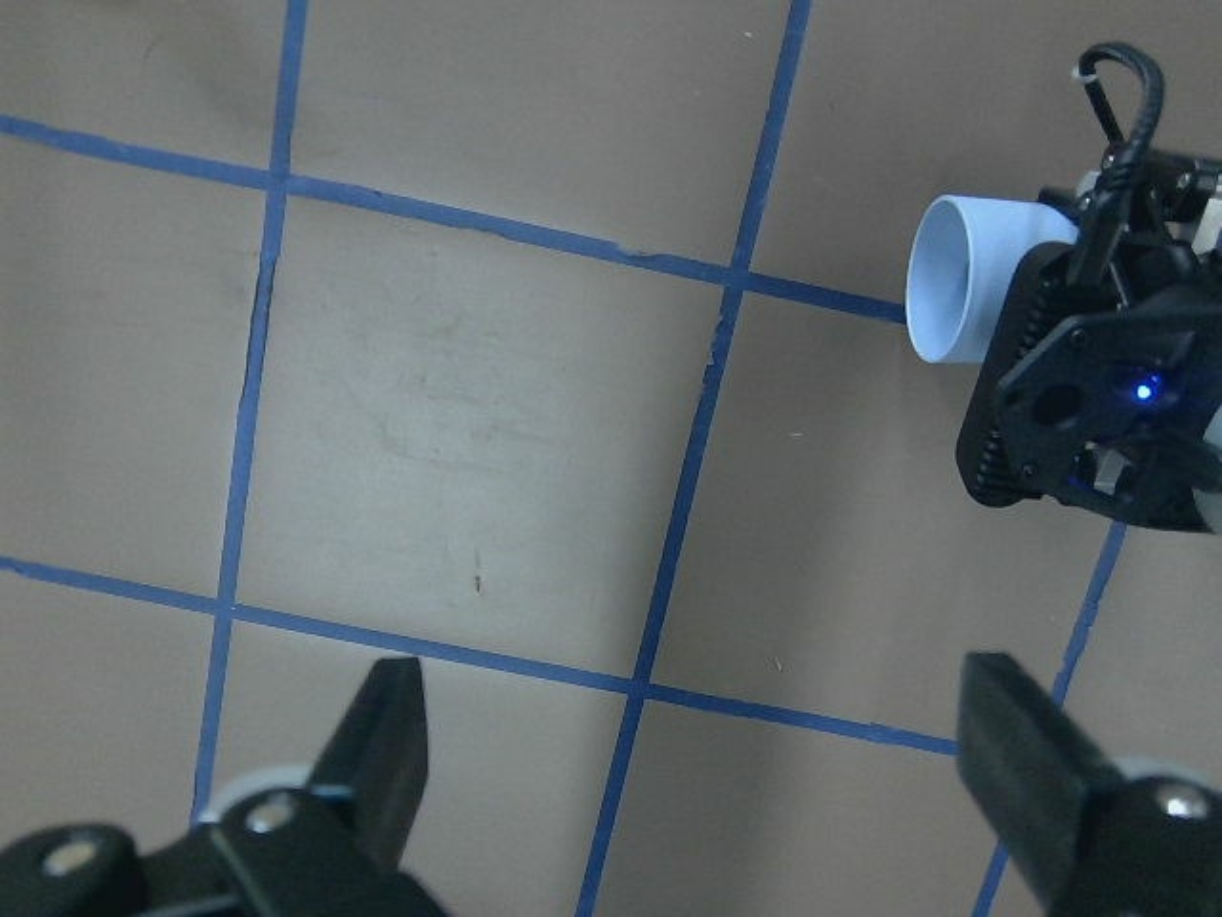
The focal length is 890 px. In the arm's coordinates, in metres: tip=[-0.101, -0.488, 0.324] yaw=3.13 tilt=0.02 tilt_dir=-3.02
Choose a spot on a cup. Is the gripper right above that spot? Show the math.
Cup: at (969, 247)
Where the gripper would land: (653, 405)
Offset right in the image ≈ 0.130 m
Offset up in the image ≈ 0.078 m
Image right, in the arm's axes = (cos(yaw), sin(yaw)) = (cos(3.13), sin(3.13)) = (-1.000, 0.012)
Image up, in the arm's axes = (-sin(yaw), cos(yaw)) = (-0.012, -1.000)
Move = offset right * image right + offset up * image up = 0.130 * (-1.000, 0.012) + 0.078 * (-0.012, -1.000) = (-0.131, -0.076) m
New position = tip + move = (-0.101, -0.488) + (-0.131, -0.076) = (-0.232, -0.564) m
Distance to move = sqrt((-0.131)^2 + (-0.076)^2) = 0.151 m
Lined up (within 0.02 m)? 0.151 >= 0.02, so no
